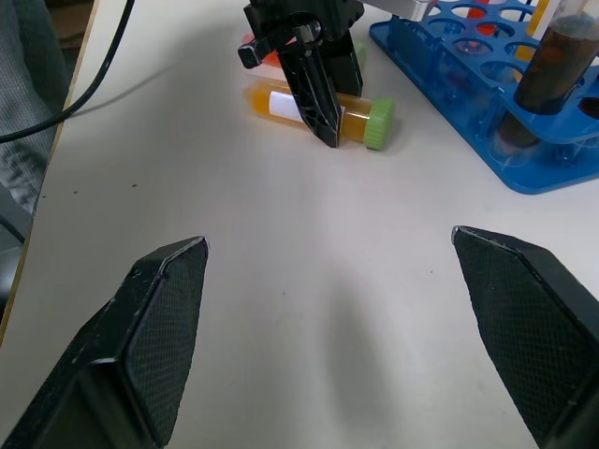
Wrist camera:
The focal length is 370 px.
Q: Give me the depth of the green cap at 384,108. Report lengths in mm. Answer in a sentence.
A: The camera is 243 millimetres from the green cap at 384,108.
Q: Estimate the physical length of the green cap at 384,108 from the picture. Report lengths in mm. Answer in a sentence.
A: I'd guess 35 millimetres.
